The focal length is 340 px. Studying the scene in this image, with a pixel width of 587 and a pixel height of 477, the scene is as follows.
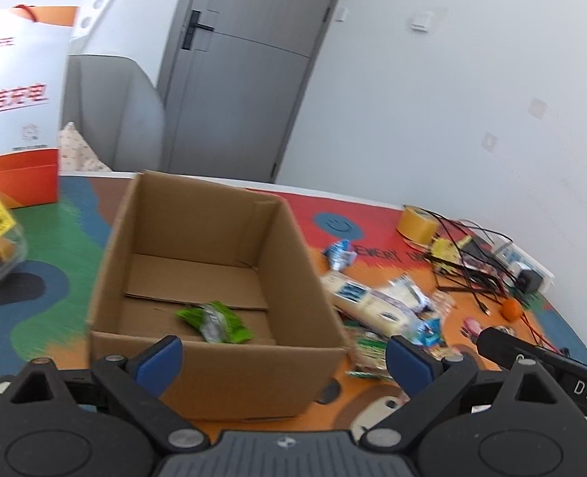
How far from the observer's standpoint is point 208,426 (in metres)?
0.216

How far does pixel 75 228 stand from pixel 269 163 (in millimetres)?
1919

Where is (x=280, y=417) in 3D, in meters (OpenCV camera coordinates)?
(-0.009, 0.134, 0.229)

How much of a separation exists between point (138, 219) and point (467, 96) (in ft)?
3.558

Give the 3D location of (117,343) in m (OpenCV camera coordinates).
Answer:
(-0.091, 0.053, 0.151)

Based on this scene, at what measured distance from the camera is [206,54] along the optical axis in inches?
64.74

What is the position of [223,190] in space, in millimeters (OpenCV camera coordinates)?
(-70, -49, 331)

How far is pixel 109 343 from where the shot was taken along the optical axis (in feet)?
0.491

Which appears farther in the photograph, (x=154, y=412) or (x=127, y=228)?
(x=127, y=228)

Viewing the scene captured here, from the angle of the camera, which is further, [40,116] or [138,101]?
[138,101]

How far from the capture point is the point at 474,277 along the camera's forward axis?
0.599 m

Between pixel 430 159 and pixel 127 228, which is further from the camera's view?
pixel 430 159

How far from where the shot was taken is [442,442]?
0.173 feet

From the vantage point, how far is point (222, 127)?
1.946 m

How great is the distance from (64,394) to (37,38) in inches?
15.97

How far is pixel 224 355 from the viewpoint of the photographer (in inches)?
6.74

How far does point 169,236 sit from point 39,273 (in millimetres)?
153

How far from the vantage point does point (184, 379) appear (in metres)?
0.177

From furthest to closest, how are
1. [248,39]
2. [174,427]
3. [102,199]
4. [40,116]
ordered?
1. [248,39]
2. [102,199]
3. [40,116]
4. [174,427]

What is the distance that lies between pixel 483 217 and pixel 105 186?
0.979 metres

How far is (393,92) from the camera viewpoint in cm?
128.9

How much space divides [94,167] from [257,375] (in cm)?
84.4

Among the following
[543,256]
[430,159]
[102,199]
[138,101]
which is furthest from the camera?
[430,159]
